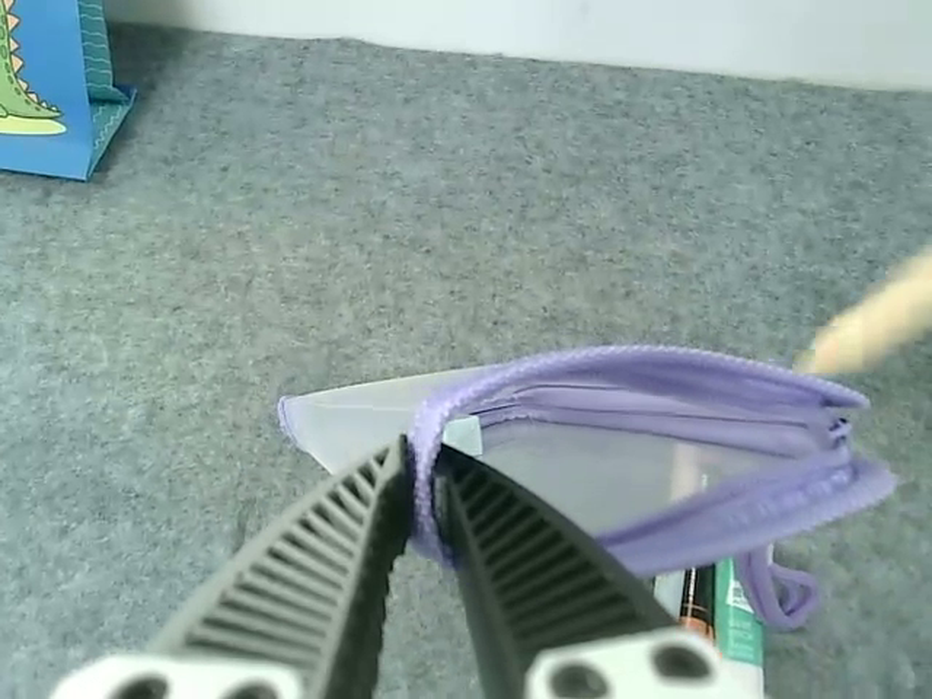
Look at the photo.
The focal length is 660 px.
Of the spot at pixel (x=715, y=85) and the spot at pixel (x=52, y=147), the spot at pixel (x=715, y=85) is lower.
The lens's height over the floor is 31 centimetres.
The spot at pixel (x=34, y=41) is 6 centimetres above the floor.
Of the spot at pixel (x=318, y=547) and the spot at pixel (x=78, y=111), the spot at pixel (x=78, y=111) is lower.
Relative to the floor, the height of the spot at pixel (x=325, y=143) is 0 centimetres.
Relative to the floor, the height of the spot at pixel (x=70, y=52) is 6 centimetres.
